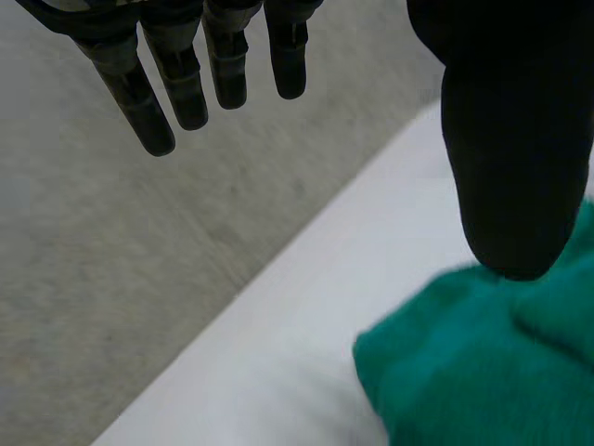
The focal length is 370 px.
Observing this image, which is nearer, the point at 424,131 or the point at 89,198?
the point at 89,198

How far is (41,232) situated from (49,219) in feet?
0.069

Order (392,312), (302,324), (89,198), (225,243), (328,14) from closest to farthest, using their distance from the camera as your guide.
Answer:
(392,312), (302,324), (89,198), (225,243), (328,14)

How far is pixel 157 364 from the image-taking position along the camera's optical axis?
1.932 feet

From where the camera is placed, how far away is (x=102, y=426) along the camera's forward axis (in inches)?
21.48

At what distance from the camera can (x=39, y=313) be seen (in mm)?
508

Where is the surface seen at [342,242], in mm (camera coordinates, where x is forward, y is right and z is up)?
(578, 70, -27)

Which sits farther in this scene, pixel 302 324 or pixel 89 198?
pixel 89 198

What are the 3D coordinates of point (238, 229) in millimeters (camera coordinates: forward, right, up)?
(665, -109, -7)

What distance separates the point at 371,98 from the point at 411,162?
0.240 m

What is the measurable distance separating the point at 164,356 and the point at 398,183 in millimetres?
489

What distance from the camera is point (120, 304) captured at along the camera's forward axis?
56.2cm

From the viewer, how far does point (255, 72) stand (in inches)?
26.97

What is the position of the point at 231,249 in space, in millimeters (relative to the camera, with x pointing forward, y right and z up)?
(658, -120, -42)

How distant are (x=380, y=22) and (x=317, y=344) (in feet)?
2.546

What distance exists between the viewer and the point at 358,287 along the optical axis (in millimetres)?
447

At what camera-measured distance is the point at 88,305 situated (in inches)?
21.25

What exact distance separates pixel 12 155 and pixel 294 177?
44.9cm

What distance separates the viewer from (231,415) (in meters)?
0.395

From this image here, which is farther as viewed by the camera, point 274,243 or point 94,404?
point 274,243

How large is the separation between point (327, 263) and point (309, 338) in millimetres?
150

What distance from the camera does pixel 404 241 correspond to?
18.55 inches

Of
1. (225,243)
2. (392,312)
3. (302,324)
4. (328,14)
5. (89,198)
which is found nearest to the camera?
(392,312)
